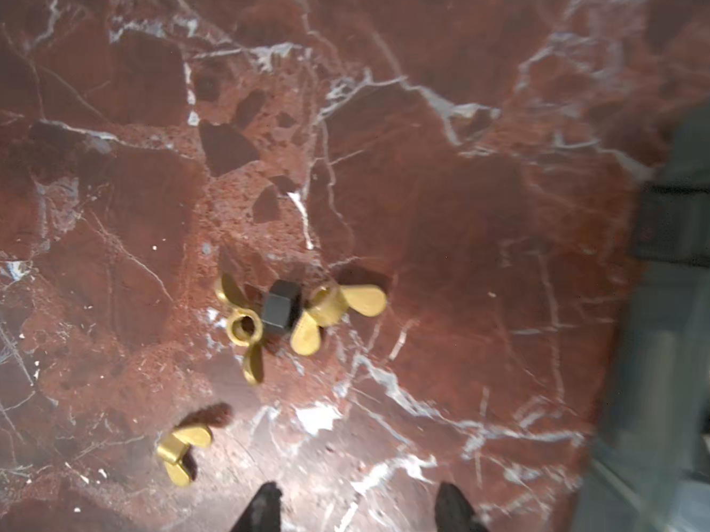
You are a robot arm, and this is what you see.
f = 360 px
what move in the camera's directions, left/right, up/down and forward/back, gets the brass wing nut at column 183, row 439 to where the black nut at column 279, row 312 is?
right 5.0 centimetres; up 5.8 centimetres; back 1.8 centimetres

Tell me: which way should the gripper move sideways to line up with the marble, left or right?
left

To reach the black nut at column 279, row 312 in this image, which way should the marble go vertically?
down

